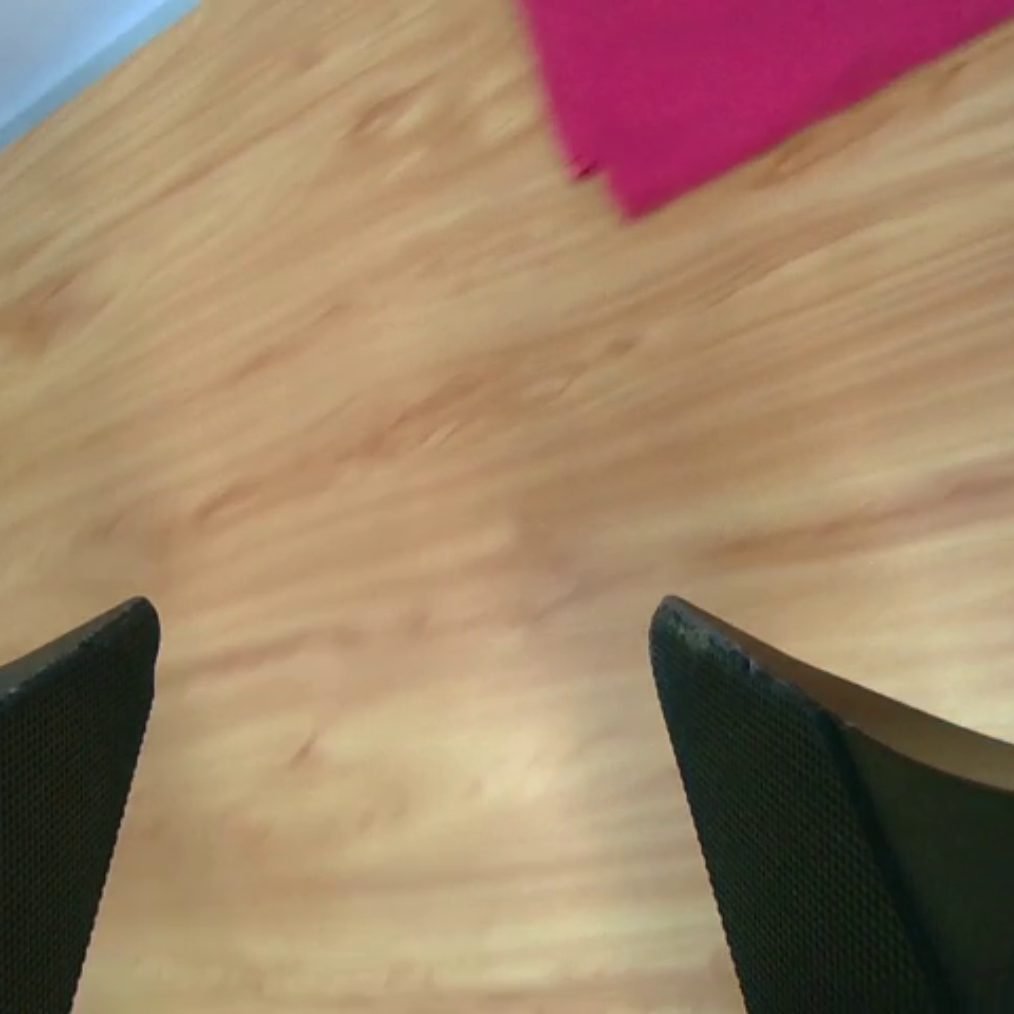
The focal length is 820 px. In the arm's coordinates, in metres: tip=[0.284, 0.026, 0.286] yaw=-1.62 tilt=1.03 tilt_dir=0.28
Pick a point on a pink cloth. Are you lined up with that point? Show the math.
Pink cloth: at (670, 89)
Where the gripper would land if lowered straight down: (686, 589)
Gap right in the image ≈ 0.004 m
Gap up in the image ≈ 0.242 m
Image right, in the arm's axes = (cos(yaw), sin(yaw)) = (cos(-1.62), sin(-1.62)) = (-0.049, -0.999)
Image up, in the arm's axes = (-sin(yaw), cos(yaw)) = (0.999, -0.049)
Move = gap right × image right + gap up × image up = 0.004 × (-0.049, -0.999) + 0.242 × (0.999, -0.049) = (0.242, -0.016) m
New position = tip + move = (0.284, 0.026) + (0.242, -0.016) = (0.526, 0.010) m
Length of the move = √(0.242² + (-0.016)²) = 0.243 m
Lined up (within 0.02 m)? 0.243 ≥ 0.02, so no
